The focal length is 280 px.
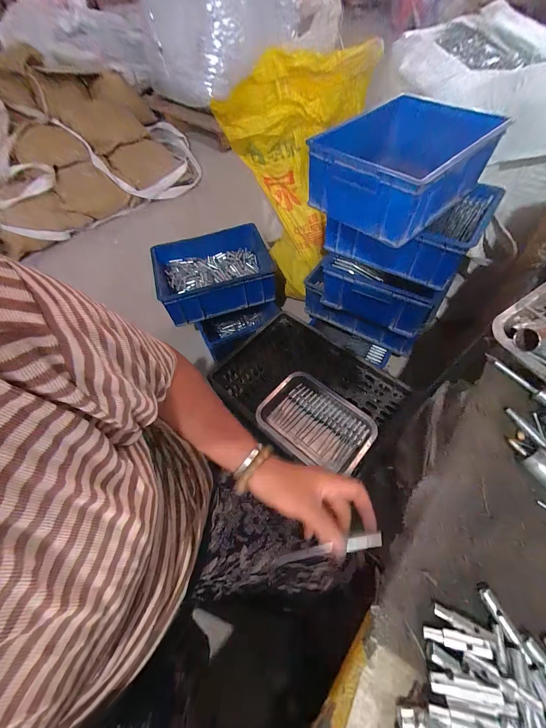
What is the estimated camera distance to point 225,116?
2.541 ft

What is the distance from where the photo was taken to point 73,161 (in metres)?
1.85

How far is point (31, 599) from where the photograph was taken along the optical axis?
0.652 feet

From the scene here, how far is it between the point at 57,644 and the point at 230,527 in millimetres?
236

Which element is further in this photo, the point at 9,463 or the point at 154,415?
the point at 154,415

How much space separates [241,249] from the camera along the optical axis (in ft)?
3.82

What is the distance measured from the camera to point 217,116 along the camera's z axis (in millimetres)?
801

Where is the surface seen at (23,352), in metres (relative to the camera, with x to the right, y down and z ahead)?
(-0.154, -0.007, 0.174)

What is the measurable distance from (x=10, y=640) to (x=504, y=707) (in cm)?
37.4

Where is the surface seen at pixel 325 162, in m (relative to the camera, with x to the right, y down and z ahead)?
(0.101, -0.387, 0.542)

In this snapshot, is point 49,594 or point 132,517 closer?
point 49,594

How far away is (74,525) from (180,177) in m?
2.11

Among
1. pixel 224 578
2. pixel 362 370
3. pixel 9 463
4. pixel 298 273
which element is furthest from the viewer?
pixel 298 273

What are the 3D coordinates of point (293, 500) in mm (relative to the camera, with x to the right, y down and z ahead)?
(23, 158, 327)

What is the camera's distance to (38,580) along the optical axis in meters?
0.20

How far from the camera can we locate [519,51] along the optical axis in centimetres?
93.5

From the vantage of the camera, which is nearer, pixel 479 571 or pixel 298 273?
pixel 479 571

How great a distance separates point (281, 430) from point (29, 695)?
54.1 cm

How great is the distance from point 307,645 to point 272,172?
4.215ft

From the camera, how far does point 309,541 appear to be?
41.7 cm

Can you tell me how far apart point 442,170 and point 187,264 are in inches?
35.55

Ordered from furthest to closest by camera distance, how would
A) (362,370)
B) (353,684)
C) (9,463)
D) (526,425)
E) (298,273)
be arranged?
(298,273), (362,370), (526,425), (353,684), (9,463)

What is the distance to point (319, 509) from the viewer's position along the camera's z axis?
1.062 feet
